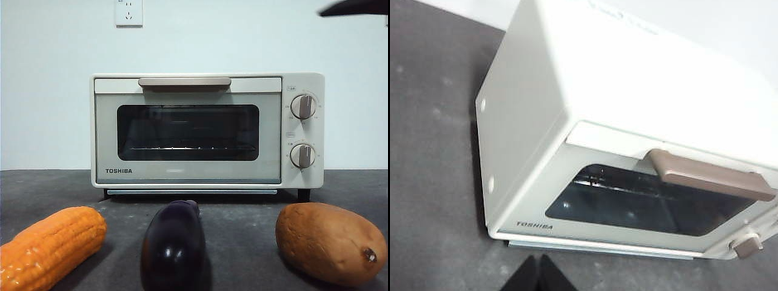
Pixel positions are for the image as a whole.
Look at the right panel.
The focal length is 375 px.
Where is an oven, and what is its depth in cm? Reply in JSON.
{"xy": [616, 108], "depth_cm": 27.9}
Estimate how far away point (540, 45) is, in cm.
32.9
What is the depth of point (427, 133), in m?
0.47
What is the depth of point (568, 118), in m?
0.27
